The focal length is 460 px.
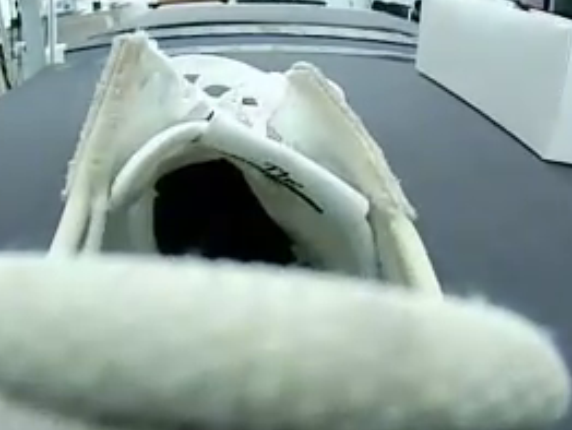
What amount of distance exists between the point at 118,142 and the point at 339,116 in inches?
1.86

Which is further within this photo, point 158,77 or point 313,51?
point 313,51

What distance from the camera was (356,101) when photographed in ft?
1.659

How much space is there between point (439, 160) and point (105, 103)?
0.323 metres

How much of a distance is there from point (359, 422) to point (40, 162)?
1.251ft

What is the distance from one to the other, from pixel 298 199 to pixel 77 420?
0.226 feet

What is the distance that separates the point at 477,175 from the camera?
349 millimetres

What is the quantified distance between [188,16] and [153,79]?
1701mm

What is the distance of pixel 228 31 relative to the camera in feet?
3.822

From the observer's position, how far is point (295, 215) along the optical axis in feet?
0.338

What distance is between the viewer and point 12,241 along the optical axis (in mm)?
241

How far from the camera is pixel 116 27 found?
146.6cm

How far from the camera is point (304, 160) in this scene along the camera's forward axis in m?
0.093

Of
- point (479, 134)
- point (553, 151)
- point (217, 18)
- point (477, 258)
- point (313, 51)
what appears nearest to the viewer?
point (477, 258)

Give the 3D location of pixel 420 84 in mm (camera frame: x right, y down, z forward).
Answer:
(194, -199, 637)

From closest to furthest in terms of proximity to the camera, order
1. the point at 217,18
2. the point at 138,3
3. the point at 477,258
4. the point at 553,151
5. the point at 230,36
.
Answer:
the point at 477,258, the point at 553,151, the point at 230,36, the point at 217,18, the point at 138,3

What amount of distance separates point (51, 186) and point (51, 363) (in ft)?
1.004

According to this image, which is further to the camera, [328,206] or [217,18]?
[217,18]

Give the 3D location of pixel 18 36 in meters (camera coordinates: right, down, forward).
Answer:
(-1.138, -0.890, 1.714)

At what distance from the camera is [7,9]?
64.53 inches

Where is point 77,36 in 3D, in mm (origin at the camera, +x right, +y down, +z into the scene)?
(-1905, -1854, 3907)

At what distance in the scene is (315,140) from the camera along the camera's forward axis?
0.104 m

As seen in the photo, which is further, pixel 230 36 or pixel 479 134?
pixel 230 36
